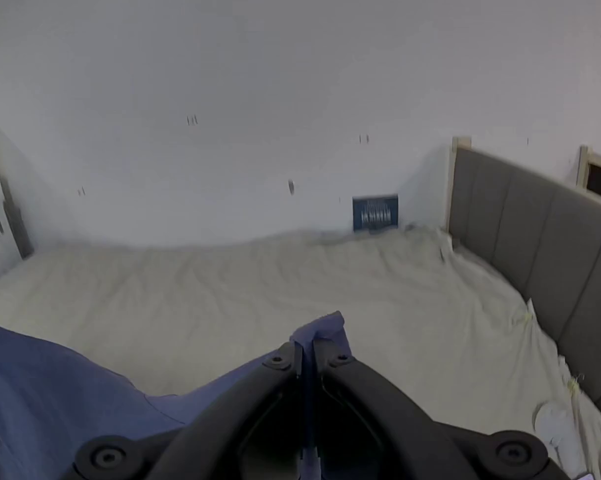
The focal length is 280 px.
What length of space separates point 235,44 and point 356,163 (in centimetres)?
60.5

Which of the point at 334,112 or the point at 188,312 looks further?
the point at 334,112

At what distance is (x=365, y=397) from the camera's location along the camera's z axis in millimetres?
67

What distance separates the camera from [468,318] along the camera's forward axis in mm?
516

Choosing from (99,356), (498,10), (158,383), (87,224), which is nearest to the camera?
(158,383)

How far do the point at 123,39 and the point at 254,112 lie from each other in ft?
2.086

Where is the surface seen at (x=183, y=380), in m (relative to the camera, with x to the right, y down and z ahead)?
(-0.228, 0.276, 0.478)

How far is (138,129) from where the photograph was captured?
91.7 cm

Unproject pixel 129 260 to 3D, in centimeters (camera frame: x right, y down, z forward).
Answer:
(-66.2, 9.0, 96.1)

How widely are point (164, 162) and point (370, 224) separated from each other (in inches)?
32.83

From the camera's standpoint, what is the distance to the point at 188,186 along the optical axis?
1.010 meters

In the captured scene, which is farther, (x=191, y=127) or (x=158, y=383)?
(x=191, y=127)

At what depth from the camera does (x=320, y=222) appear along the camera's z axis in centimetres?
106.1

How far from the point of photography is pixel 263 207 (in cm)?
104.0

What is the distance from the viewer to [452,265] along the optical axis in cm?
68.3

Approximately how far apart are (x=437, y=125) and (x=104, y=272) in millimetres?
1340

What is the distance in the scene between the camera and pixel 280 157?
960 millimetres

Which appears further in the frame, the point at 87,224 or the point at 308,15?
the point at 87,224

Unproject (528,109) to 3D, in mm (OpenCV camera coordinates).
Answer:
(939, -523, 810)

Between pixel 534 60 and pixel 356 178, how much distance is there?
947 mm

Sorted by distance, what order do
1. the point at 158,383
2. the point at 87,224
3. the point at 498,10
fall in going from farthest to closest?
1. the point at 87,224
2. the point at 498,10
3. the point at 158,383

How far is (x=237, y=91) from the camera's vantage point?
85.9 centimetres

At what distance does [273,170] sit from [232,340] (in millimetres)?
621
